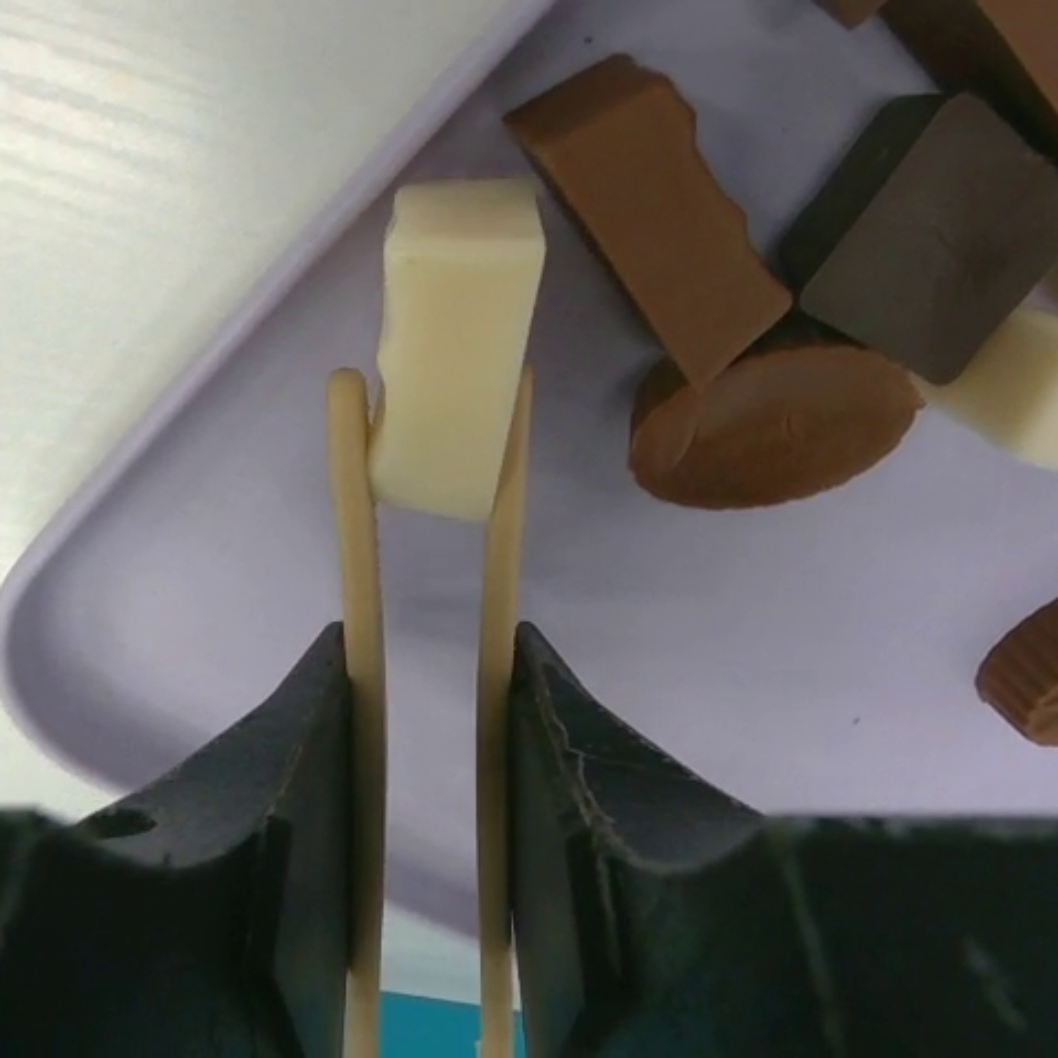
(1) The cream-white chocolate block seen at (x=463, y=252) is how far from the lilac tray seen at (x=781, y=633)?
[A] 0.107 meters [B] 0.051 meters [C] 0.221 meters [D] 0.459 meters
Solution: [A]
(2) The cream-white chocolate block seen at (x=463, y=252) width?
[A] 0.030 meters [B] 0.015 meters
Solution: [B]
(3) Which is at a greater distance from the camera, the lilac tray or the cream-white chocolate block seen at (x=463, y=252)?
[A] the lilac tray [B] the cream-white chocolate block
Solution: [A]
